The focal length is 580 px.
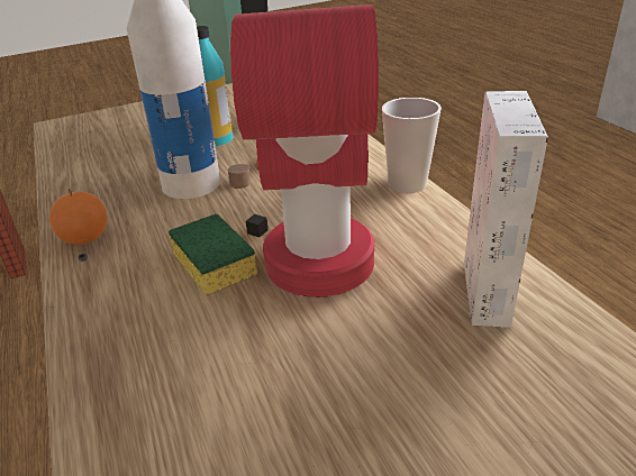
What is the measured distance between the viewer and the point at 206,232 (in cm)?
68.4

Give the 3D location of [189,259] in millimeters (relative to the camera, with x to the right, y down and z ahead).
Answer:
(-147, 25, 652)

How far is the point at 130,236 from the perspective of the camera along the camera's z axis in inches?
29.57

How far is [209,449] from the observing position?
473 millimetres

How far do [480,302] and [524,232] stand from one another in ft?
0.281

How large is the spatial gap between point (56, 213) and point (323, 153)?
373 mm

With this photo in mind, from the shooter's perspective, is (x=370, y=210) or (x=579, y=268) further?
(x=579, y=268)

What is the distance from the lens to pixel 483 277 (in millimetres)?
551

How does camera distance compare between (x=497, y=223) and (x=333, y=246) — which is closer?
(x=497, y=223)

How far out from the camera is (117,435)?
1.598 ft

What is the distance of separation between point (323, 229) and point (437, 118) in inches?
9.95

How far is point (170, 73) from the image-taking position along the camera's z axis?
72.8 centimetres

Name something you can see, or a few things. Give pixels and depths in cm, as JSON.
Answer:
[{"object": "cup", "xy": [409, 142], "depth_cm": 75.9}, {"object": "box", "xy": [502, 204], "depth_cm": 50.7}, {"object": "bottle", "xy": [172, 84], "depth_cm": 73.6}, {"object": "sponge", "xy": [212, 253], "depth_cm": 64.9}]

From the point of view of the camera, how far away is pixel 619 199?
2235mm

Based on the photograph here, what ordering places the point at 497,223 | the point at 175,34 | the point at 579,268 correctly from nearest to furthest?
the point at 497,223 → the point at 175,34 → the point at 579,268

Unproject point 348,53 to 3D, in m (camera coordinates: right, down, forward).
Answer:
(0.021, -0.131, 0.415)

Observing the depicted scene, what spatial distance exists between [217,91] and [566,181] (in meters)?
1.835

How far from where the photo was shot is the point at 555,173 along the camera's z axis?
7.952 ft
